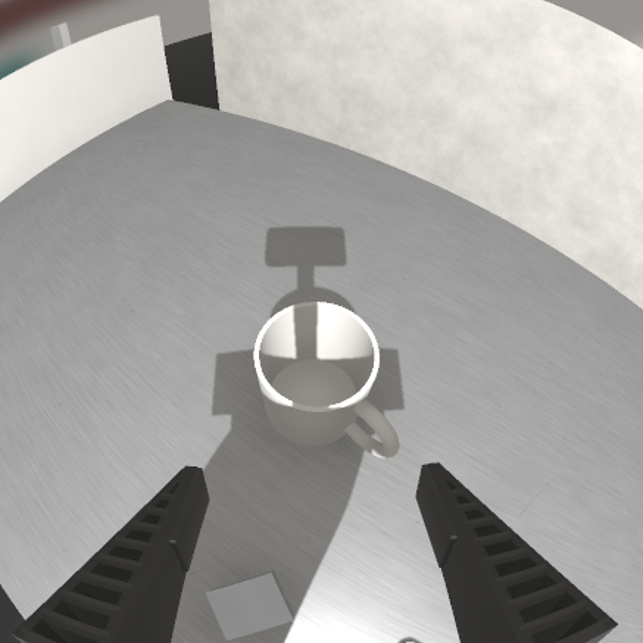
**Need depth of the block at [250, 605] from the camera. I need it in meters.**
Depth: 0.168 m.

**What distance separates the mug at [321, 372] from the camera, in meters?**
About 0.280 m from the camera.

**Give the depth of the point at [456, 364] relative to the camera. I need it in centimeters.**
Approximately 29.5 cm.

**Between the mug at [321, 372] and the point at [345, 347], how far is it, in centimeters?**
Roughly 3.6 cm.

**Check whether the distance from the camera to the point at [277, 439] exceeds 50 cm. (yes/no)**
no

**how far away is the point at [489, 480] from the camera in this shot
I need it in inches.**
Somewhere near 9.4 in.

